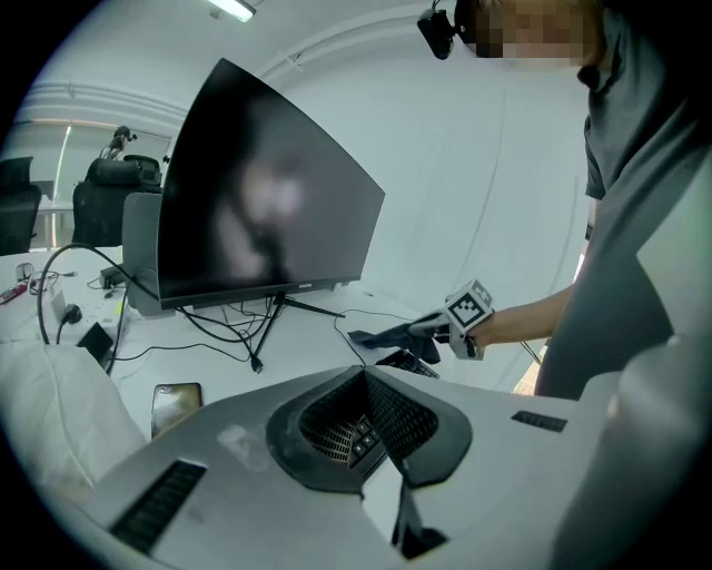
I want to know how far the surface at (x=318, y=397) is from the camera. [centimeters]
6.7
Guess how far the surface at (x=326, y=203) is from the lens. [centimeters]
36.2
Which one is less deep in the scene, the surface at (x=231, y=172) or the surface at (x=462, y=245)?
surface at (x=231, y=172)
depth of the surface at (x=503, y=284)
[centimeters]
64.7
